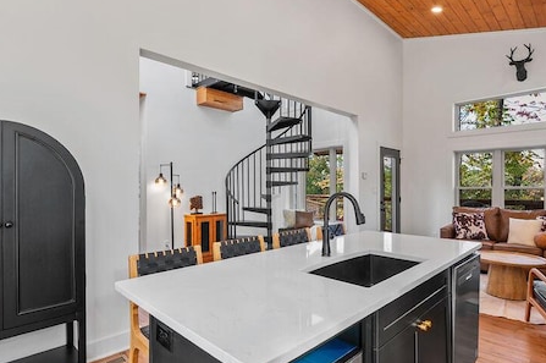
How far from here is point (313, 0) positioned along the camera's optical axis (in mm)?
4701

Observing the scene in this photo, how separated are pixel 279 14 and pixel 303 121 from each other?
2386mm

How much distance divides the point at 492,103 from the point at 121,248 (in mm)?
6458

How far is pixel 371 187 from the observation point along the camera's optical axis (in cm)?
598

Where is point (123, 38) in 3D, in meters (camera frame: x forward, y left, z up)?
(2.83, 1.22, 1.17)

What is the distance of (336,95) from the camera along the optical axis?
5.15 metres

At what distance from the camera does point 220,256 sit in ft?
7.31

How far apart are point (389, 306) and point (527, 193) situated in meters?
5.90

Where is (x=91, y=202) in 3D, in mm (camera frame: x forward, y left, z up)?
(2658, 1402, -162)

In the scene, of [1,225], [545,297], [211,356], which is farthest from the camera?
[545,297]

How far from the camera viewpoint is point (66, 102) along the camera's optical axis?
255cm

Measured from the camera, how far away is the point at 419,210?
22.3 feet

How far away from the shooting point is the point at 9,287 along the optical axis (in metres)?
1.98

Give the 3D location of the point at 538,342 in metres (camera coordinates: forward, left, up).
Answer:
(2.88, -2.27, -1.38)

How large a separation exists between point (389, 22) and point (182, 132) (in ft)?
13.6

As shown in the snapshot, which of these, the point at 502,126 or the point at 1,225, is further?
the point at 502,126

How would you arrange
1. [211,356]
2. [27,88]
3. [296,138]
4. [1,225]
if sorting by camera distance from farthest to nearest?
1. [296,138]
2. [27,88]
3. [1,225]
4. [211,356]

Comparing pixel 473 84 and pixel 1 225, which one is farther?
pixel 473 84

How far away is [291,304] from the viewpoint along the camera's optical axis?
123 cm

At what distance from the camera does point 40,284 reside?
2.10 meters

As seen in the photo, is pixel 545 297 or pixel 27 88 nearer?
pixel 27 88

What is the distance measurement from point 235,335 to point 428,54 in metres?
7.18

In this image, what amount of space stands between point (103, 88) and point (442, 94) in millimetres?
6055
